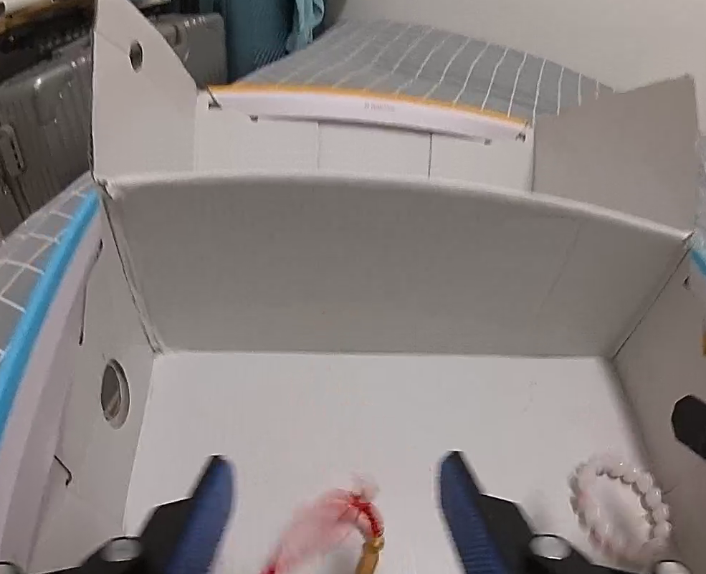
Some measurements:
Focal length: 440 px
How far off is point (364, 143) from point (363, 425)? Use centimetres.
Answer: 28.1 cm
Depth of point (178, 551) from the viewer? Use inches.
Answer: 2.7 in
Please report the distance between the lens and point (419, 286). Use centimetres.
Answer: 23.8 cm
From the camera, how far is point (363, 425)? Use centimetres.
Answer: 23.6 cm
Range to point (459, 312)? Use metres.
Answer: 0.253 m
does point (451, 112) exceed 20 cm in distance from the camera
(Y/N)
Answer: Y
